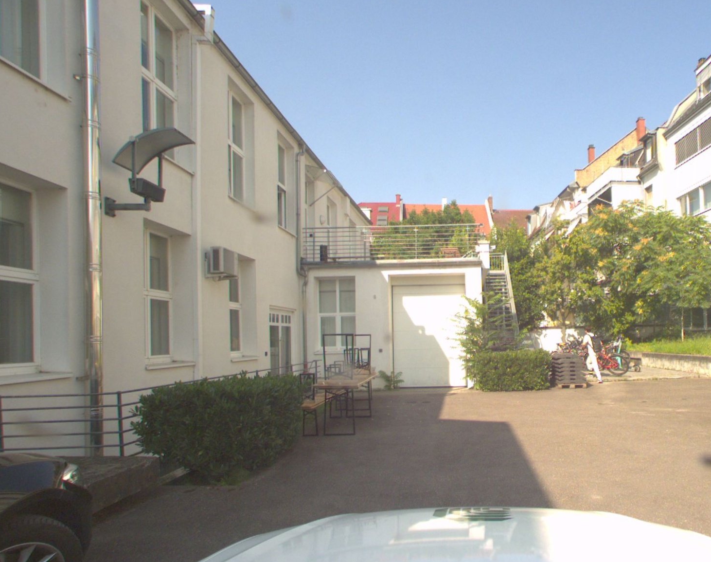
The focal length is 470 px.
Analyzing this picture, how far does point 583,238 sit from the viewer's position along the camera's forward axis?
76.7 ft

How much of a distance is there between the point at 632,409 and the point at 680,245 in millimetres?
12902

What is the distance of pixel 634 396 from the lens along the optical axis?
10.0 metres

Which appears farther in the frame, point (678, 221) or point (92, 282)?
point (678, 221)

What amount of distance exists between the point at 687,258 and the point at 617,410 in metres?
12.9

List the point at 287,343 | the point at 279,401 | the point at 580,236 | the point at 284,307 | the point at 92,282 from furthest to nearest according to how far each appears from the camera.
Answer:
the point at 580,236 > the point at 287,343 > the point at 284,307 > the point at 92,282 > the point at 279,401

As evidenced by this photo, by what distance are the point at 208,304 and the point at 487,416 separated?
5991 mm

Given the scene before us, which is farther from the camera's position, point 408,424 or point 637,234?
point 637,234

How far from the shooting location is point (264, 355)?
12.8 meters

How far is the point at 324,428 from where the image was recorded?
804 centimetres

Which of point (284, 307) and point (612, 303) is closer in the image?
point (284, 307)

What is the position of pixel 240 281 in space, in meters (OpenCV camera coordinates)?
(-2.68, 0.08, 12.74)

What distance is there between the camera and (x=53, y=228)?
292 inches

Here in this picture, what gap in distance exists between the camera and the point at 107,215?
26.3ft

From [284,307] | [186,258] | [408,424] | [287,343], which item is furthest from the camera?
[287,343]

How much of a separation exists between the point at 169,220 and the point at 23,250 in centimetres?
233

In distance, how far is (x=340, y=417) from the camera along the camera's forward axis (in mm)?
9042

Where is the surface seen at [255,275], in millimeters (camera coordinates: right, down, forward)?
(-2352, -82, 12795)

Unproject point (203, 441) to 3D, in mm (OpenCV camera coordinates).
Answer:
(-1523, 1661, 5254)

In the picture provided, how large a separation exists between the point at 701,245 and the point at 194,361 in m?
19.9

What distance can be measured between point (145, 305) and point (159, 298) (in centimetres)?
95

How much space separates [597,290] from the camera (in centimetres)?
1897

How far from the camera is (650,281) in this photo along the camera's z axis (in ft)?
55.5
